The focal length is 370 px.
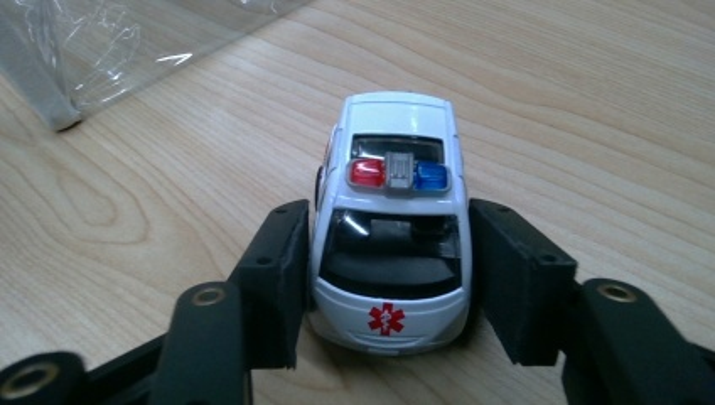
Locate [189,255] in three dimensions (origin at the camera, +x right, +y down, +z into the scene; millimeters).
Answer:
(-52, 17, 114)

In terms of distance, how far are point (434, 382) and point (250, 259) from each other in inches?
2.37

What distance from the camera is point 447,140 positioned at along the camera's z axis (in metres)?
0.086

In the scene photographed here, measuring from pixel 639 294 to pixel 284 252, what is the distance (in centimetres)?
6.4

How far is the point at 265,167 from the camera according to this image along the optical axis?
0.131 meters

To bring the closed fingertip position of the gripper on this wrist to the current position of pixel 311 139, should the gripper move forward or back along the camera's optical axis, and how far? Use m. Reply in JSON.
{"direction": "forward", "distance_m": 0.026}

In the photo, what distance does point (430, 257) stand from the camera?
79 mm

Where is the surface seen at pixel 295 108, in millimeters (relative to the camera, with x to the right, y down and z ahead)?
(-24, -37, 146)

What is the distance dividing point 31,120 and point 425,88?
0.518 feet

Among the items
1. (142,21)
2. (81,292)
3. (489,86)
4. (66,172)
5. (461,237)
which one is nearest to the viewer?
(461,237)

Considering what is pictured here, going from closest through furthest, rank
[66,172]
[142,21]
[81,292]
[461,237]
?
1. [461,237]
2. [81,292]
3. [66,172]
4. [142,21]

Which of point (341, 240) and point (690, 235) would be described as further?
point (690, 235)

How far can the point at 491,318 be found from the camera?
0.081 metres

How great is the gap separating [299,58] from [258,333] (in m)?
0.129

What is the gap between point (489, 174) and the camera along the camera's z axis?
0.129 m

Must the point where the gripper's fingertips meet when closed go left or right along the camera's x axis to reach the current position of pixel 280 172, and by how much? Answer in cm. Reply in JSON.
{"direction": "left", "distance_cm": 3.6}

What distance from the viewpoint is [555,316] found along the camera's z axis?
68mm

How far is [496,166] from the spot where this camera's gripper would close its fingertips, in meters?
0.049

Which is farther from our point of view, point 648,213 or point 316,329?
point 648,213

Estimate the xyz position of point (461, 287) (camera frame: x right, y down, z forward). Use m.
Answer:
(0.022, 0.018, 0.078)

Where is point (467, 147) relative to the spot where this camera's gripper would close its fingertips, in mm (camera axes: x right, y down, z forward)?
(32, -27, 23)

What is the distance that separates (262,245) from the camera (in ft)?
0.246

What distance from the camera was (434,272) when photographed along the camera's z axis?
0.254ft

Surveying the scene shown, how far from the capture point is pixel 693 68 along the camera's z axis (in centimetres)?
15.8

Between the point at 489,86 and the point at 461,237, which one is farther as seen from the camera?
the point at 489,86

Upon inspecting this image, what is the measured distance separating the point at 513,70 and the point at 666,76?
6.5 cm

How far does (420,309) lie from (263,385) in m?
0.050
